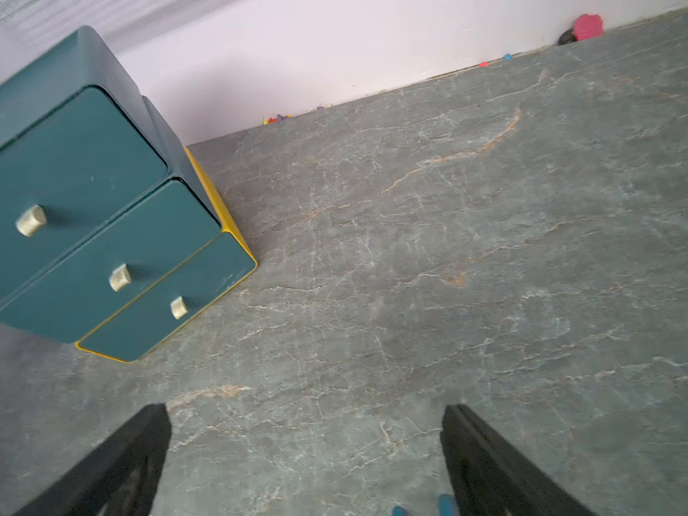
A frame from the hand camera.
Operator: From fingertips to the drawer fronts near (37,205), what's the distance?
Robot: 226 millimeters
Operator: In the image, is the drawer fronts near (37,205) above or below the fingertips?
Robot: above
